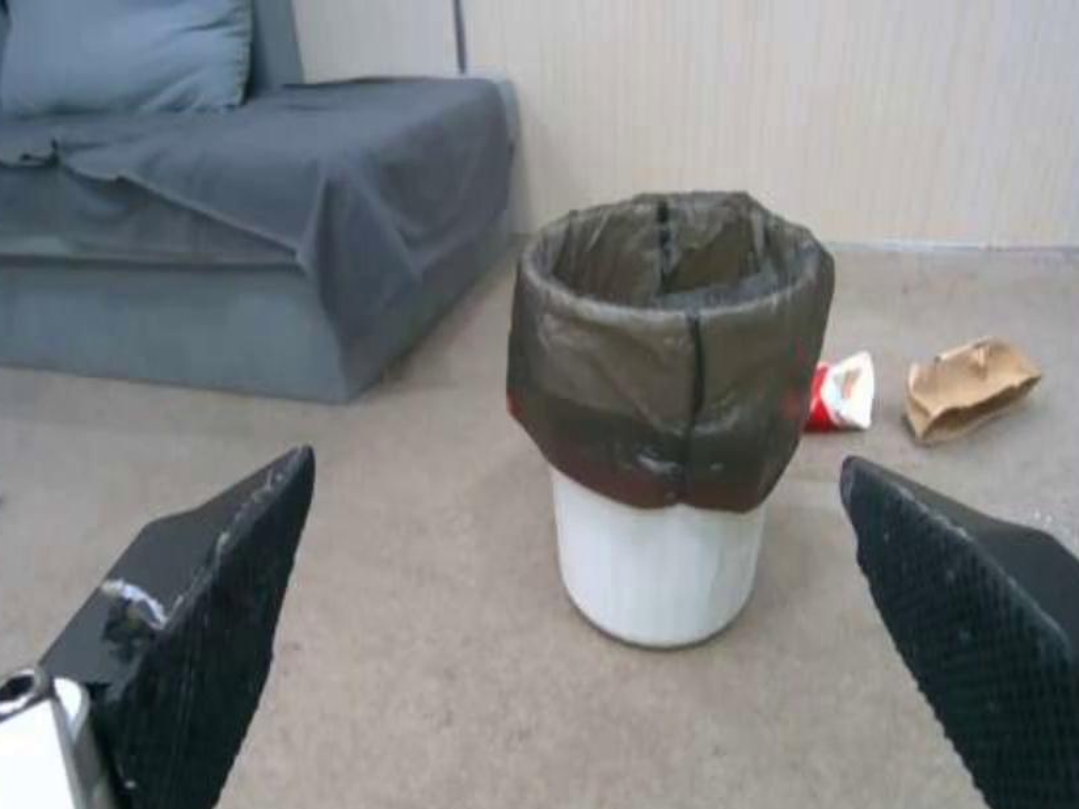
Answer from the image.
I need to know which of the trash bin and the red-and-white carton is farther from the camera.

the red-and-white carton

